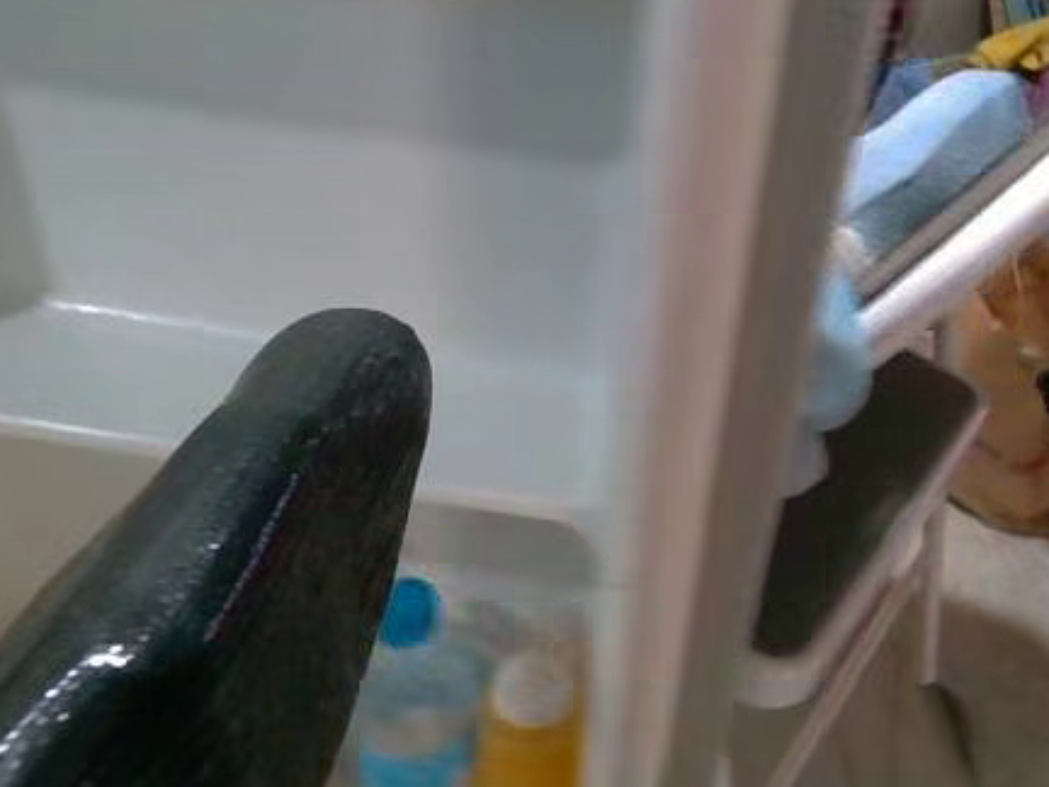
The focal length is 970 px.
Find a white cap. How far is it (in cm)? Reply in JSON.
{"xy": [532, 688], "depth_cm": 45.3}
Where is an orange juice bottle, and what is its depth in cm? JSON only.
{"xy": [528, 756], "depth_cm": 44.6}
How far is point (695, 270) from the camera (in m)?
0.252
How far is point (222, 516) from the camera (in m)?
0.062
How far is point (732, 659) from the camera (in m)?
0.371
